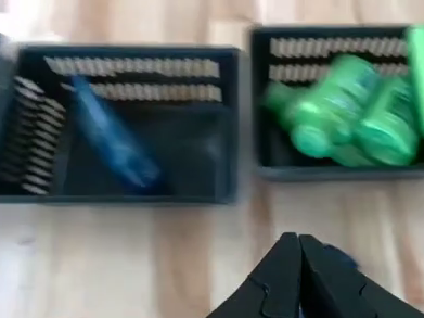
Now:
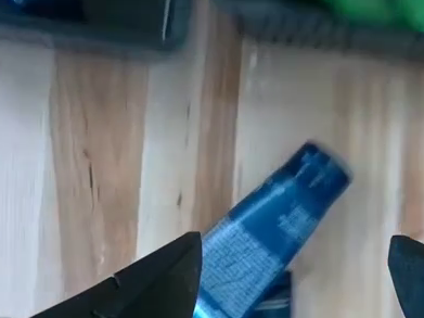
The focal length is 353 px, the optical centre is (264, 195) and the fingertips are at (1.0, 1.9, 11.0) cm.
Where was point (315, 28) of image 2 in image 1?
[316, 174]
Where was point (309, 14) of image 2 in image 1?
[311, 167]
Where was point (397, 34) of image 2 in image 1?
[368, 170]
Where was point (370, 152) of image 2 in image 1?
[371, 244]
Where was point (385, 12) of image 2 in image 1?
[362, 157]
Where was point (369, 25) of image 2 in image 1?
[351, 166]
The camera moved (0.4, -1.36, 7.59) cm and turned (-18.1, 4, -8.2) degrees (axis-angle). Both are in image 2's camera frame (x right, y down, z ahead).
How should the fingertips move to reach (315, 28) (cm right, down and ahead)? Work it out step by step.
Same point in image 1: (316, 174)
Lens distortion: small
Corrected for the turn = (316, 174) rotated by (18.1, -4, 8.2) degrees = (305, 64)
Shift in y = 64 − 28 = 36 px
Pixels from centre = 64 − 195 = -131 px
Depth = (focal length × move down − pixels from centre × move ahead) / shift = (353 × (-1.36) − (-131) × 7.59) / 36 = (-480.08 − (-994.29)) / 36 = 514.21 / 36 = 14.3 cm
Right of the camera = (x − centre x) × depth / focal length = (315 − 264) × 14.3 / 353 = 2.1 cm
Down from the camera = (y − centre y) × depth / focal length = (28 − 195) × 14.3 / 353 = -6.8 cm
From the fingertips = (right, down, depth) − fingertips = (2.1, -6.8, 14.3) − (1.0, 1.9, 11.0) = (1.1, -8.7, 3.3) cm
If I closed now, would that point be between the fingertips? no
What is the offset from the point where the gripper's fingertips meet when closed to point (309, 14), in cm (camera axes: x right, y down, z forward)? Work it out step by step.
Same point in image 1: (311, 167)
Lens distortion: small
Corrected for the turn = (311, 167) rotated by (18.1, -4, 8.2) degrees = (301, 55)
Shift in y = 55 − 14 = 41 px
Pixels from centre = 55 − 195 = -140 px
Depth = (focal length × move down − pixels from centre × move ahead) / shift = (353 × (-1.36) − (-140) × 7.59) / 41 = (-480.08 − (-1062.6)) / 41 = 582.52 / 41 = 14.2 cm
Right of the camera = (x − centre x) × depth / focal length = (309 − 264) × 14.2 / 353 = 1.8 cm
Down from the camera = (y − centre y) × depth / focal length = (14 − 195) × 14.2 / 353 = -7.3 cm
From the fingertips = (right, down, depth) − fingertips = (1.8, -7.3, 14.2) − (1.0, 1.9, 11.0) = (0.8, -9.2, 3.2) cm
If I closed now, would that point be between the fingertips? no
